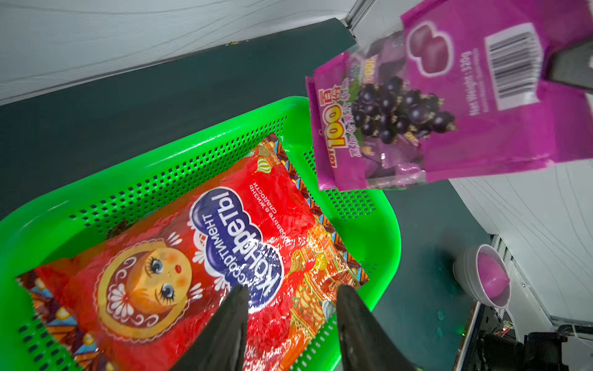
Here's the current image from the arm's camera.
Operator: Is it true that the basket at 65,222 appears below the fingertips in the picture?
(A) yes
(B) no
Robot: (B)
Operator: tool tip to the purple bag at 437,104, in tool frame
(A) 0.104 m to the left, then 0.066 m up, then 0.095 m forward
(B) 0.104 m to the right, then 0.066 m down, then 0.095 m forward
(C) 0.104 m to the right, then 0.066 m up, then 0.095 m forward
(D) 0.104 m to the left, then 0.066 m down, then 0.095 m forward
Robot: (C)
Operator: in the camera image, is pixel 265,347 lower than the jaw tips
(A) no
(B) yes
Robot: (B)
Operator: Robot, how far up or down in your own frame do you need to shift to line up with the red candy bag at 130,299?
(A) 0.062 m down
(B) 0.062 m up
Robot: (A)
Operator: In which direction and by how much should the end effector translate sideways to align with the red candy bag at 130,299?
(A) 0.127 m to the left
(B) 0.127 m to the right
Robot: (A)
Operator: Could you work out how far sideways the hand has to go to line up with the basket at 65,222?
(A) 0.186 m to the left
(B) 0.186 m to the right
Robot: (A)
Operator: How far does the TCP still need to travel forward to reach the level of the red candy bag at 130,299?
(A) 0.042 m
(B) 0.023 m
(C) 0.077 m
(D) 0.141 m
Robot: (A)
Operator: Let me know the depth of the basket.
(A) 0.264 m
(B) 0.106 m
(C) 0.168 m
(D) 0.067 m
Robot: (C)
